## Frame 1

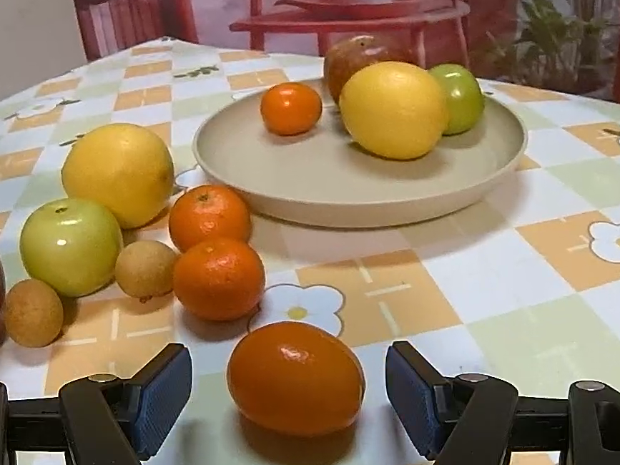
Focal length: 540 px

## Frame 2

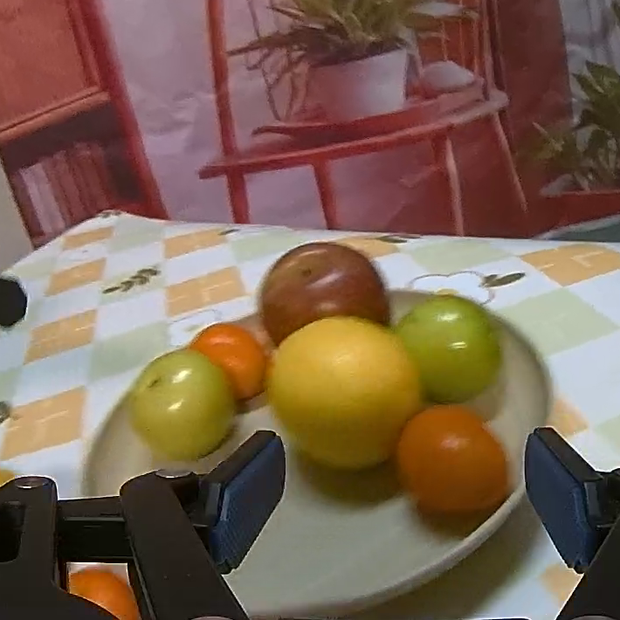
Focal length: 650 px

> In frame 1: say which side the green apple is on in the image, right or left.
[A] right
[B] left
B
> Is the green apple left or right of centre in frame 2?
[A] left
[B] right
A
